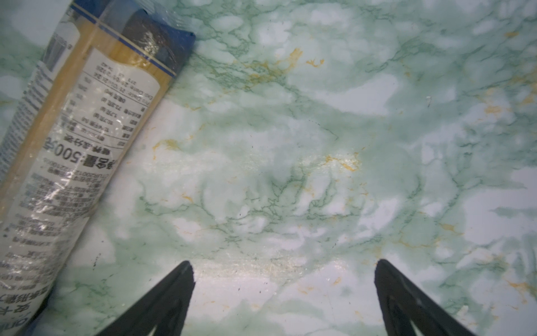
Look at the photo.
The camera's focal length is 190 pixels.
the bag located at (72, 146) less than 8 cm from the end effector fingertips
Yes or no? No.
